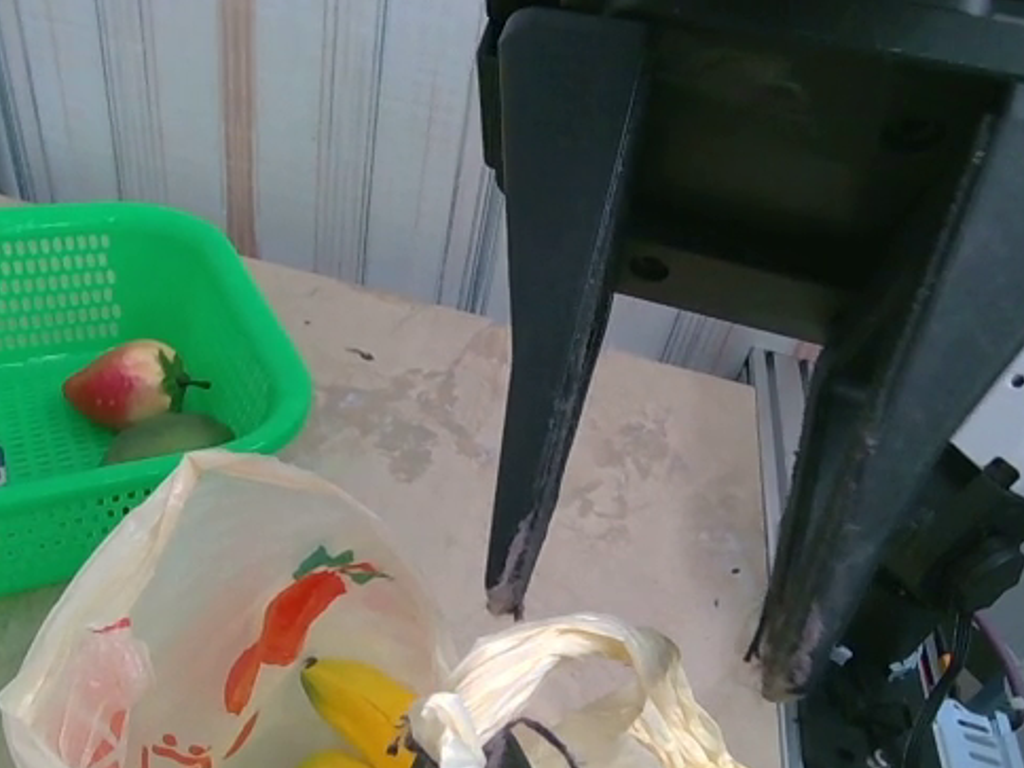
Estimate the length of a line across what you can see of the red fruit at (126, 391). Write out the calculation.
Real size ≈ 6.4 cm
Endpoints: (89, 417), (178, 356)
Size in pixels = √((178 − 89)² + (417 − 356)²) = 108 px
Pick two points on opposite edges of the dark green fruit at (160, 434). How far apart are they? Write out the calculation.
Real size ≈ 5.7 cm
Endpoints: (113, 443), (222, 424)
Size in pixels = √((222 − 113)² + (443 − 424)²) = 111 px
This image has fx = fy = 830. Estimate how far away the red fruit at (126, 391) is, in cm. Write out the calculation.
Depth = focal length × real size / size in pixels = 830 × 6.4 / 108 = 49.2 cm
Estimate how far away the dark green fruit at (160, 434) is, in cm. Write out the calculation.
Depth = focal length × real size / size in pixels = 830 × 5.7 / 111 = 42.6 cm
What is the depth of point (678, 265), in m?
0.143
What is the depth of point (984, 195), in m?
0.096
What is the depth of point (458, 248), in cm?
72.4
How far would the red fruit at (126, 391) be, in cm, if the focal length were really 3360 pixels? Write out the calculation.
Depth = focal length × real size / size in pixels = 3360 × 6.4 / 108 = 199.1 cm
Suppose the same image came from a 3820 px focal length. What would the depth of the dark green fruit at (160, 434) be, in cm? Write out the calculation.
Depth = focal length × real size / size in pixels = 3820 × 5.7 / 111 = 196.2 cm
